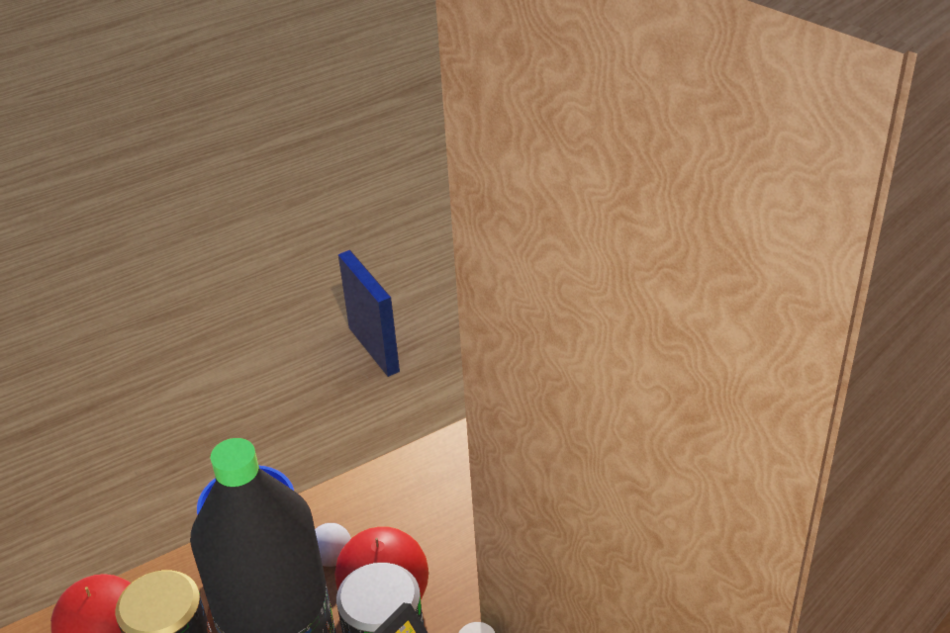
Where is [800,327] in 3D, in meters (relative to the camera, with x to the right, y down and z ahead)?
(0.156, 0.005, 0.593)

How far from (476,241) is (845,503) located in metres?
0.260

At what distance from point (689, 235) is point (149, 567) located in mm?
736

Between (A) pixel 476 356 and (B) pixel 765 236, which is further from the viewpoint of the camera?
(A) pixel 476 356

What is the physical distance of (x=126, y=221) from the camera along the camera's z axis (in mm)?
3213

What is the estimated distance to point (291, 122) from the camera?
354.4 cm

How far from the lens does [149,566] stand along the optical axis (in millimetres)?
1161

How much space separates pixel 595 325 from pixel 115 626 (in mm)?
558

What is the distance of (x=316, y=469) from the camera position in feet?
8.279

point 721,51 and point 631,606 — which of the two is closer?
point 721,51

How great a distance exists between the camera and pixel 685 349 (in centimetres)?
66.1

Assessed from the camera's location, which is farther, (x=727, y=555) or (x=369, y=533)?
(x=369, y=533)

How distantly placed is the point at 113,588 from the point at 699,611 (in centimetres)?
52.8

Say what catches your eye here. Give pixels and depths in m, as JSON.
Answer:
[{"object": "bottle", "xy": [258, 550], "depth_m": 0.853}]

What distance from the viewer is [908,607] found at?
943 millimetres

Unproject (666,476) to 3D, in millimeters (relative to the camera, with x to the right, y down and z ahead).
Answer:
(113, 95, 733)

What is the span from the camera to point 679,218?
61.3cm

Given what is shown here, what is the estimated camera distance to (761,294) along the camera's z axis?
1.968 ft
